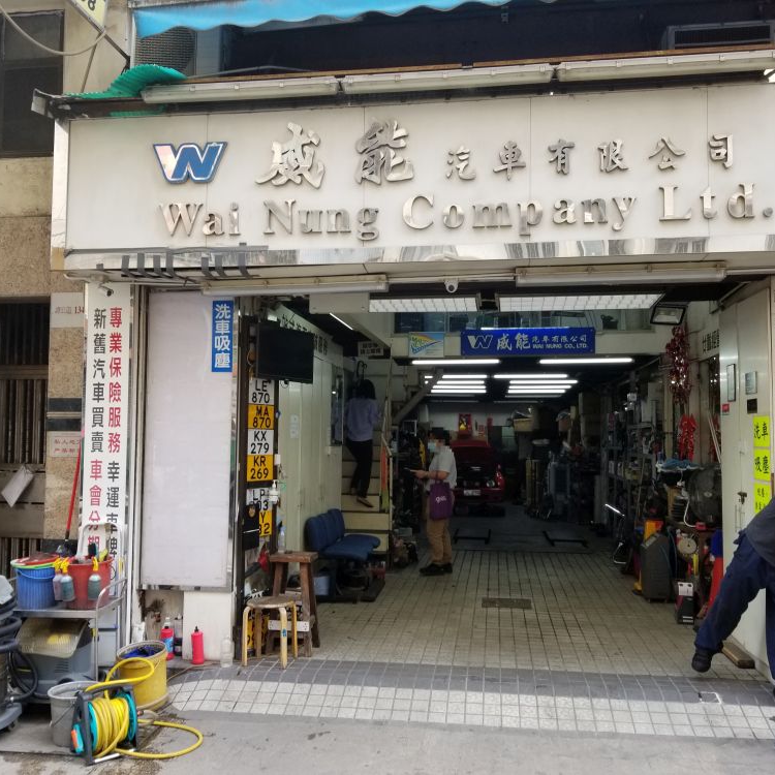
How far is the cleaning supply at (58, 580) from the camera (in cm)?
500.0
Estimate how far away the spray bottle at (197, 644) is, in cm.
531.8
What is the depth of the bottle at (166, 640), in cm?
541.1
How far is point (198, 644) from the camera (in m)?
5.277
